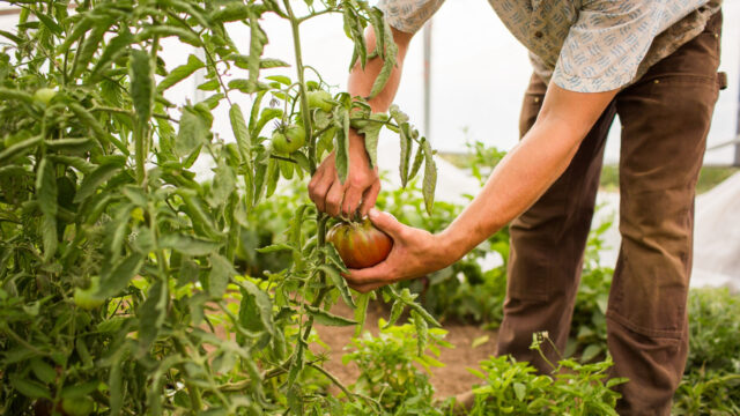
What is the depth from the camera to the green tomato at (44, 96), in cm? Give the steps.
Edge pixels: (33, 95), (55, 95)
Actual size parallel to the image plane ~ 2.5 cm
Size in the image = 55 - 33 = 22 px
Focal length ~ 570 px
Depth = focal length * actual size / size in the image = 570 * 2.5 / 22 = 64.8 cm
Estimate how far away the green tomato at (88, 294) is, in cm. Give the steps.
Edge pixels: (90, 277), (99, 306)
Actual size parallel to the image plane ~ 3.5 cm
Size in the image = sqrt((99 - 90)**2 + (306 - 277)**2) = 30 px
Depth = focal length * actual size / size in the image = 570 * 3.5 / 30 = 66.5 cm
